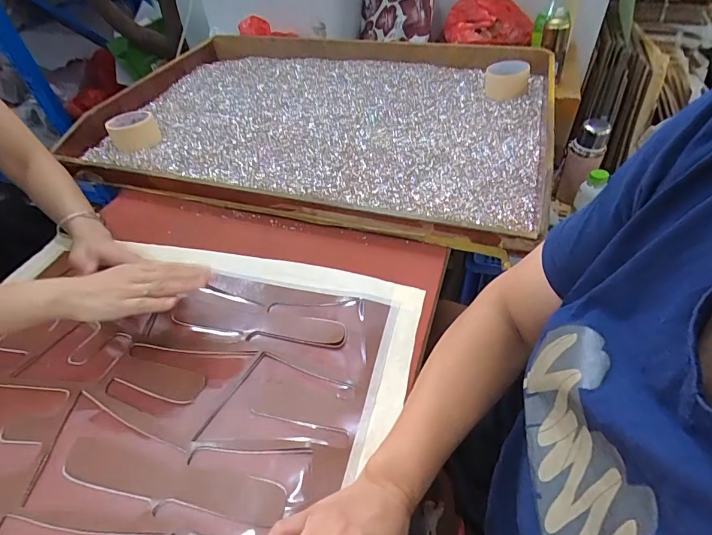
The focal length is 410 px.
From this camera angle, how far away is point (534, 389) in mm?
307

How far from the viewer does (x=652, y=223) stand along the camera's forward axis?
0.246 meters

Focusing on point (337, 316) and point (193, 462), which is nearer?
point (193, 462)

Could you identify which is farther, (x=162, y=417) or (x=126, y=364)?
(x=126, y=364)

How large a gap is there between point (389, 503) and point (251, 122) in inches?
30.99

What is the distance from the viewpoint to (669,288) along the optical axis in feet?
0.736

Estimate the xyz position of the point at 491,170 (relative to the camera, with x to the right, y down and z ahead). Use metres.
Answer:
(0.229, -0.164, 0.690)

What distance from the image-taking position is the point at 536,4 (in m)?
1.181

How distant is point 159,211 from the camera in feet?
2.336

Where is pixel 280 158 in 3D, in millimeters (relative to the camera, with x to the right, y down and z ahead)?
(-146, -211, 789)

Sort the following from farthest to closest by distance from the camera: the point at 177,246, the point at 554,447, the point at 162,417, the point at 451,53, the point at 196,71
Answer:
the point at 196,71, the point at 451,53, the point at 177,246, the point at 162,417, the point at 554,447

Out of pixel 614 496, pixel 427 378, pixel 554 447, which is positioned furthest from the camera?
pixel 427 378

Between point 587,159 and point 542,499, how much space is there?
3.022 ft

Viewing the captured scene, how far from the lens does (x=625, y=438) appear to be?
0.666 feet

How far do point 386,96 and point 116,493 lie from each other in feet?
2.798

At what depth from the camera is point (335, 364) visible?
479 mm

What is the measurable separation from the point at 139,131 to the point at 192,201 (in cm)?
28.7

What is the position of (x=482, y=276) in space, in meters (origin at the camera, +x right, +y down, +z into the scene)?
(0.298, 0.022, 0.961)

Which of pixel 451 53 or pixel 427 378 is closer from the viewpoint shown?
pixel 427 378

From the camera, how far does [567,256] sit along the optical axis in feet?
1.077

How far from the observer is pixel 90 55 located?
204.3 cm

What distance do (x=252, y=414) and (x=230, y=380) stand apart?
55mm

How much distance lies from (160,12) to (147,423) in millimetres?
1794
